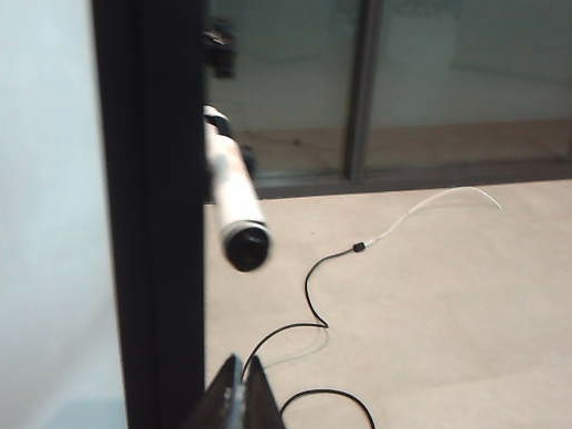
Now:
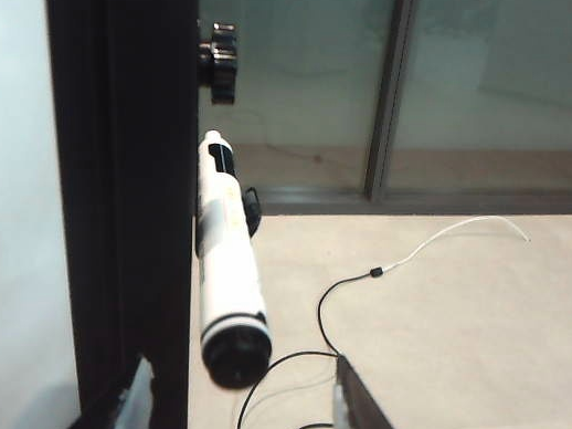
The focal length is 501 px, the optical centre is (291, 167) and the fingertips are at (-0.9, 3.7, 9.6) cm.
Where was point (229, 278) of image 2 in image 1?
[237, 200]
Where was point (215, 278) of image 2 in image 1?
[227, 200]
